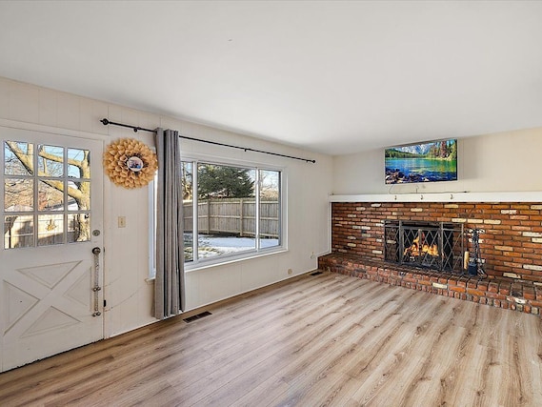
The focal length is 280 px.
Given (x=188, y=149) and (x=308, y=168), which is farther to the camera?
(x=308, y=168)

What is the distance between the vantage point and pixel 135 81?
234 cm

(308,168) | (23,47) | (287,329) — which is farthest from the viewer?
(308,168)

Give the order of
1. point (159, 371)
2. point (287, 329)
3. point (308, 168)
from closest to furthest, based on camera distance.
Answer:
1. point (159, 371)
2. point (287, 329)
3. point (308, 168)

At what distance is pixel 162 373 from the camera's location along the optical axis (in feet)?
7.28

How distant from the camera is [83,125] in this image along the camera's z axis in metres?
2.69

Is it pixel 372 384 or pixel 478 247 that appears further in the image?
pixel 478 247

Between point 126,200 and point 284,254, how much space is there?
8.79 ft

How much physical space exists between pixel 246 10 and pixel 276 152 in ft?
10.2

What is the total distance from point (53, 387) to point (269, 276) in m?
2.87

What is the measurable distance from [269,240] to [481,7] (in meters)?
3.86

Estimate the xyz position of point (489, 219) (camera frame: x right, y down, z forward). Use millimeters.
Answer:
(3222, 237, 3952)

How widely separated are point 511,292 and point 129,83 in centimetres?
481

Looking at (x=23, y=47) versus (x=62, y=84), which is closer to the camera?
(x=23, y=47)

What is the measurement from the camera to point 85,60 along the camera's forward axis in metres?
2.01

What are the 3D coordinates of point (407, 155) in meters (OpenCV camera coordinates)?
(2.25, -0.79, 4.47)

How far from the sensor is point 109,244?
9.29ft

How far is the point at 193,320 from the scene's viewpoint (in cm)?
319

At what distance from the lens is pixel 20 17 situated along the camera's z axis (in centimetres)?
156

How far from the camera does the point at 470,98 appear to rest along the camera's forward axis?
263 cm

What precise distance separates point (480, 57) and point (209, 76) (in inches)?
79.0

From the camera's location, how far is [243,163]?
4139 millimetres

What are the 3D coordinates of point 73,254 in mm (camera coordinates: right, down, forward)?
(-1831, 469, 2639)
